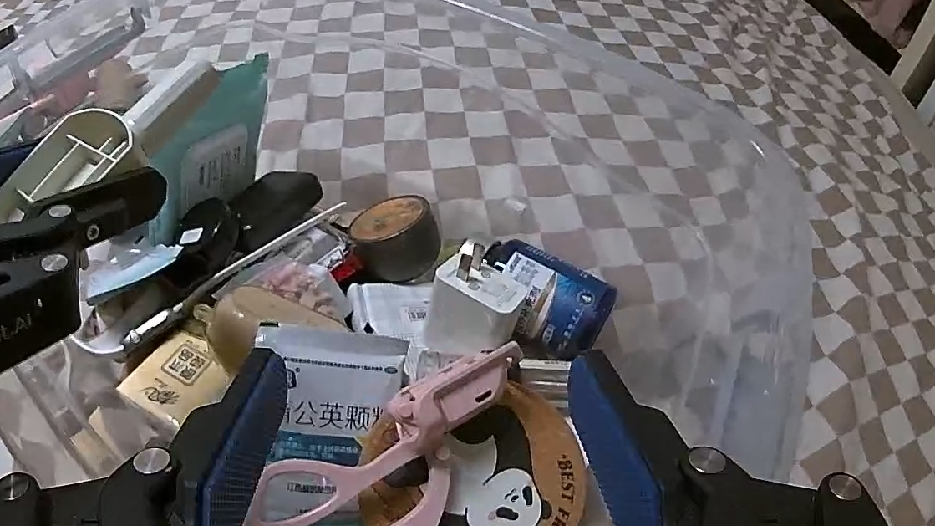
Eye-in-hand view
- Listing the pink eyelash curler and the green wipes pack by position from left to right, someone accidentally reversed the order. Which ended up first, the pink eyelash curler or the green wipes pack? Return JSON.
- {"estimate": "the pink eyelash curler"}
- Measuring each object's horizontal distance from the right edge of the image, which is farther, the pink eyelash curler or the green wipes pack? Return JSON.
- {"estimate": "the green wipes pack"}
- Suppose the image is rotated 180 degrees. Which of the tape roll or the pink eyelash curler would end up nearer the top edge? Return JSON.
- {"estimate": "the pink eyelash curler"}
- Consider two claims. First: the medicine sachet near (334, 386) is farther from the lens than the tape roll. Second: the tape roll is farther from the lens than the medicine sachet near (334, 386). Which one is wrong, the second claim or the first claim? Return JSON.
- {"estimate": "the first claim"}
- Which of the medicine sachet near (334, 386) or the green wipes pack survives longer if the picture is cropped downward from its top? Return JSON.
- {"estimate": "the medicine sachet"}
- If the photo is trimmed a little at a time from the top, which of the green wipes pack or the white charger gets cut off first? Return JSON.
- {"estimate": "the green wipes pack"}
